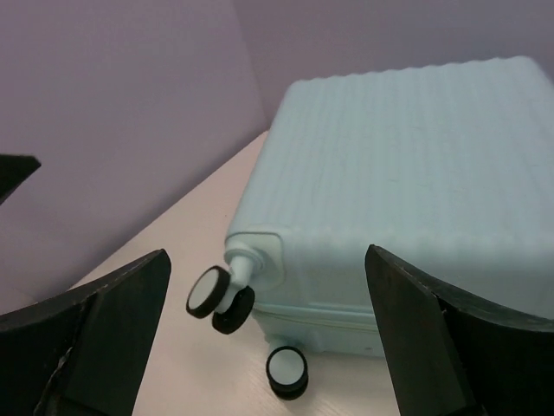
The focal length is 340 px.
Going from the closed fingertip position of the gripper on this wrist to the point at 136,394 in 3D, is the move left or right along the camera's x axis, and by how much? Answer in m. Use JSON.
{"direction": "left", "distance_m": 0.043}

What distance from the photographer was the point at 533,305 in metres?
0.294

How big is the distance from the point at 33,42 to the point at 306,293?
59.3 cm

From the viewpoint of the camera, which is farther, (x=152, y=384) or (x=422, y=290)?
(x=152, y=384)

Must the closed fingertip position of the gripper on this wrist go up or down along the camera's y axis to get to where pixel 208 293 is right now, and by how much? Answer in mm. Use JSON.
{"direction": "down", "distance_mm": 58}

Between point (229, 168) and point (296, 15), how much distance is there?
0.385 m

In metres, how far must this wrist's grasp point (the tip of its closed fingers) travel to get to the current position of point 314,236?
0.185

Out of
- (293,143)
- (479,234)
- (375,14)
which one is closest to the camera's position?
(479,234)

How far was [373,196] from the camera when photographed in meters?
0.344

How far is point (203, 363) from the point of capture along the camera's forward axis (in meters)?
0.514

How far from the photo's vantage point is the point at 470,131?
38.4 cm

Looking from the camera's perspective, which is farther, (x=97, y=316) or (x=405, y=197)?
(x=405, y=197)

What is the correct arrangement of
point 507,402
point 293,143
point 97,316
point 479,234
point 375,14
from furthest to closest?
point 375,14 → point 293,143 → point 479,234 → point 97,316 → point 507,402

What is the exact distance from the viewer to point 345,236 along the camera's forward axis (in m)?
0.321

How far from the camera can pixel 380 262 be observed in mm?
130

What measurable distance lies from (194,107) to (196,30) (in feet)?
0.543

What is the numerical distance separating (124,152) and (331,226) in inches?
22.21

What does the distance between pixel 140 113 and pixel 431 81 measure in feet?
1.849

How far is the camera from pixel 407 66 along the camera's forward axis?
2.126 ft

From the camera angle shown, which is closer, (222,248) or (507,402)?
(507,402)

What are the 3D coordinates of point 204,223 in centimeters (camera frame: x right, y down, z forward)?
(-16.2, 2.8, 75.0)

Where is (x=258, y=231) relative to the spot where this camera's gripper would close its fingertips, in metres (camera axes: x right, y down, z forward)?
(-0.016, 0.003, 0.202)

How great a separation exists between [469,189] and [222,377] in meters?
0.407

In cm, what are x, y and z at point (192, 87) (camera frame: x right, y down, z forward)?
(-19.9, -28.5, 78.9)

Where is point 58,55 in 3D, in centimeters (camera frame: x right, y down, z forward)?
(-37.9, -26.7, 58.2)

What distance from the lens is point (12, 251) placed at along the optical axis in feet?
2.087

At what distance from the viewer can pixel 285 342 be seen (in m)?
0.483
